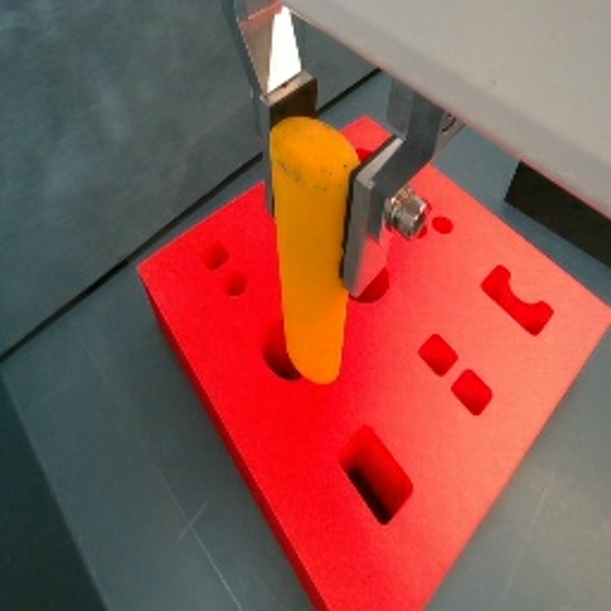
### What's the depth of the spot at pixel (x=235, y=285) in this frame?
About 26.6 cm from the camera.

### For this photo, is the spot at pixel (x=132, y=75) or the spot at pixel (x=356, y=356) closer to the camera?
It looks like the spot at pixel (x=356, y=356) is nearer.

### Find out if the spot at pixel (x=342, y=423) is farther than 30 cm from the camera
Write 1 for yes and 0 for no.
0

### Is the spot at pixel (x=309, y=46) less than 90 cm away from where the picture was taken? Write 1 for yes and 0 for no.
1

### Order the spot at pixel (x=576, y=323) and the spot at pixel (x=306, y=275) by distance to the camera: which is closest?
The spot at pixel (x=306, y=275) is in front.

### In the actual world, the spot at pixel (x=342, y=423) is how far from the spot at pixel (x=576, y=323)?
16.2 cm or so.

